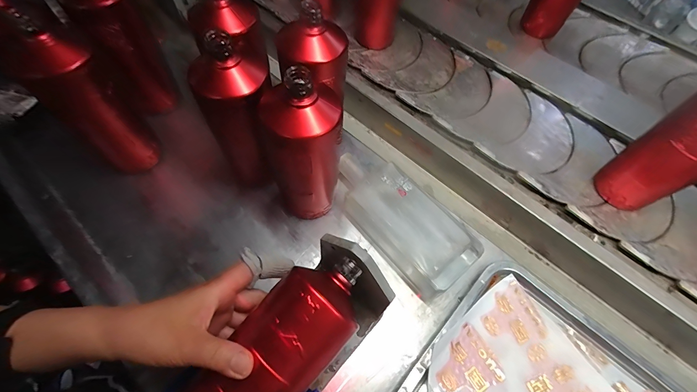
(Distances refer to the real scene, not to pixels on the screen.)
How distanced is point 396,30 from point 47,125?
61.5cm

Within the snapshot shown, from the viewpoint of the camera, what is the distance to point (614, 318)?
43.6 centimetres

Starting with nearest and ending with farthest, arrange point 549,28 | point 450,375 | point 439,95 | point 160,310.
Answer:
point 160,310, point 450,375, point 439,95, point 549,28

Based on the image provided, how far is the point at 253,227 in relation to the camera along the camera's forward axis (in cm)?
45.0

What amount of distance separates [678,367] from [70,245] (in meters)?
0.80

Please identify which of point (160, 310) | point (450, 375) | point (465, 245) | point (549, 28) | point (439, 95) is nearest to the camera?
point (160, 310)

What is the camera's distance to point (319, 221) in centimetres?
45.2

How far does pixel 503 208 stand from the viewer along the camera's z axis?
0.48m

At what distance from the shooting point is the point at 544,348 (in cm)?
37.7

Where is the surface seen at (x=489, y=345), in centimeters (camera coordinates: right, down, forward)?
(16.7, 17.7, 37.5)

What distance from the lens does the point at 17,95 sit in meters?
0.50

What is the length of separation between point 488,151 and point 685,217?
28.8 cm

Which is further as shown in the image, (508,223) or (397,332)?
(508,223)

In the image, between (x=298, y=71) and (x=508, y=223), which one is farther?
(x=508, y=223)

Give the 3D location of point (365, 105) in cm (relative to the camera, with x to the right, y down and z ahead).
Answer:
(2.9, -15.4, 53.8)

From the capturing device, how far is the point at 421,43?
2.000ft

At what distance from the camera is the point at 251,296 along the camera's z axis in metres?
0.32

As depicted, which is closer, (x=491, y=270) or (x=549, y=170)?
(x=491, y=270)

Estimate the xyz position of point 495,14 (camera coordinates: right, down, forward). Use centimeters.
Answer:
(31.3, -38.7, 67.7)

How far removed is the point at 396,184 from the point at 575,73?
17.89 inches

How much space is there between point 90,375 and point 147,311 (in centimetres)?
22.1

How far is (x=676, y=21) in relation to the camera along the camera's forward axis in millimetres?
635

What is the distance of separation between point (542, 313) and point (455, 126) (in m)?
0.29
